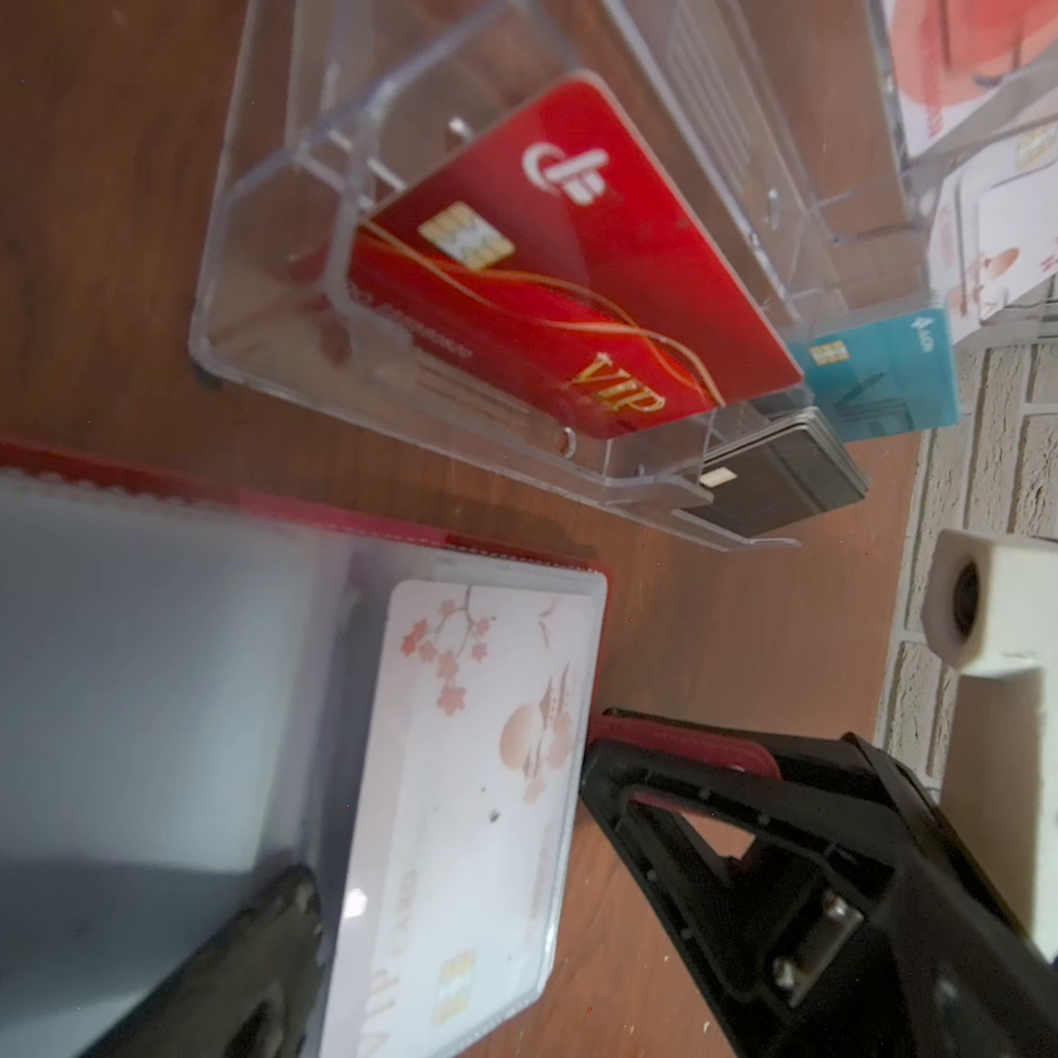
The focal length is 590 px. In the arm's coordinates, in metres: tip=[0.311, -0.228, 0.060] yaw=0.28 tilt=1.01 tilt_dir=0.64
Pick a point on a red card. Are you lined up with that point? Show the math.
Red card: at (549, 270)
Going straight down, the gripper lands at: (460, 824)
Offset right in the image ~ 0.002 m
Offset up in the image ~ 0.089 m
Image right, in the arm's axes = (cos(yaw), sin(yaw)) = (cos(0.28), sin(0.28)) = (0.961, 0.276)
Image up, in the arm's axes = (-sin(yaw), cos(yaw)) = (-0.276, 0.961)
Move = offset right * image right + offset up * image up = 0.002 * (0.961, 0.276) + 0.089 * (-0.276, 0.961) = (-0.023, 0.086) m
Goal = tip + move = (0.311, -0.228) + (-0.023, 0.086) = (0.288, -0.142) m
Distance to move = sqrt((-0.023)**2 + 0.086**2) = 0.089 m
Lined up (within 0.02 m)? 0.089 >= 0.02, so no
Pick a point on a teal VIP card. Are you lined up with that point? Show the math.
Teal VIP card: at (879, 368)
Going straight down, the gripper lands at: (460, 824)
Offset right in the image ~ 0.109 m
Offset up in the image ~ 0.085 m
Image right, in the arm's axes = (cos(yaw), sin(yaw)) = (cos(0.28), sin(0.28)) = (0.961, 0.276)
Image up, in the arm's axes = (-sin(yaw), cos(yaw)) = (-0.276, 0.961)
Move = offset right * image right + offset up * image up = 0.109 * (0.961, 0.276) + 0.085 * (-0.276, 0.961) = (0.081, 0.112) m
Goal = tip + move = (0.311, -0.228) + (0.081, 0.112) = (0.392, -0.116) m
Distance to move = sqrt(0.081**2 + 0.112**2) = 0.138 m
Lined up (within 0.02 m)? 0.138 >= 0.02, so no
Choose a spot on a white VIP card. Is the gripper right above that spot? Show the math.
White VIP card: at (485, 677)
Going straight down, the gripper lands at: (460, 824)
Offset right in the image ~ 0.006 m
Offset up in the image ~ 0.025 m
Image right, in the arm's axes = (cos(yaw), sin(yaw)) = (cos(0.28), sin(0.28)) = (0.961, 0.276)
Image up, in the arm's axes = (-sin(yaw), cos(yaw)) = (-0.276, 0.961)
Move = offset right * image right + offset up * image up = 0.006 * (0.961, 0.276) + 0.025 * (-0.276, 0.961) = (-0.001, 0.026) m
Goal = tip + move = (0.311, -0.228) + (-0.001, 0.026) = (0.310, -0.202) m
Distance to move = sqrt((-0.001)**2 + 0.026**2) = 0.026 m
Lined up (within 0.02 m)? 0.026 >= 0.02, so no
